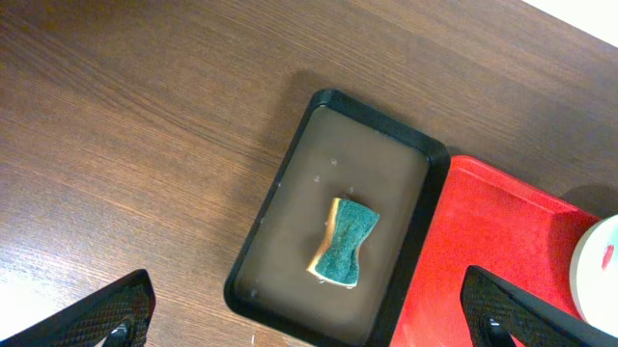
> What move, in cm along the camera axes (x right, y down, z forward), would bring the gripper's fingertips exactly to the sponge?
5.1, 2.0, 26.9
